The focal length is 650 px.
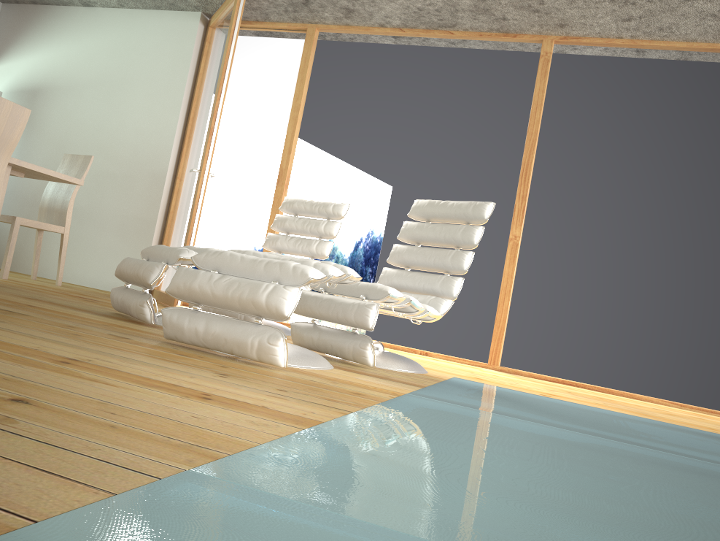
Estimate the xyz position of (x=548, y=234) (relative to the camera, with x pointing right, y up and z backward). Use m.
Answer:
(1.33, 0.25, -4.54)

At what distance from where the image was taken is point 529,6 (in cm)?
430

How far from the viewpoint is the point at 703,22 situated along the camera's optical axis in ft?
13.4

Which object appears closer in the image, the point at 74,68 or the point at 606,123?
the point at 606,123

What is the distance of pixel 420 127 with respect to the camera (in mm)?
4894

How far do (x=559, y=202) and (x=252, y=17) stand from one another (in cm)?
293

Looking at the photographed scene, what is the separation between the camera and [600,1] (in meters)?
4.06

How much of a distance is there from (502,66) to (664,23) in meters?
1.10

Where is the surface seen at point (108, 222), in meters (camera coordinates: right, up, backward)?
(-2.12, 0.41, -5.46)

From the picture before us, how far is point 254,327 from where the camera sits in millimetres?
2336

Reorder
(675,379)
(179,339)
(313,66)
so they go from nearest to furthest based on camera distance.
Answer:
(179,339) → (675,379) → (313,66)

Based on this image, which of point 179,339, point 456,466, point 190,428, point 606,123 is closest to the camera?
point 190,428

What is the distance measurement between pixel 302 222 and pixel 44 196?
2.08m

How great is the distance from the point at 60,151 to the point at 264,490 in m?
5.54

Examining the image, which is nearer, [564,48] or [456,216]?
[456,216]

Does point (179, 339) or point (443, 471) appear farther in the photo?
point (179, 339)

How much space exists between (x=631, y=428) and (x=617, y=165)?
243 cm

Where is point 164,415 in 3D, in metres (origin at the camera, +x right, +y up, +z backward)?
(-0.38, -0.28, -1.28)

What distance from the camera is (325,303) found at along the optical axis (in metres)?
3.10

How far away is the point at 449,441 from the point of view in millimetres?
1571

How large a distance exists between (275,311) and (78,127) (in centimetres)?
425

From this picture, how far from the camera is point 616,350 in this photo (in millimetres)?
4333

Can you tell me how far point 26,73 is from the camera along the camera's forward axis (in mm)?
5897
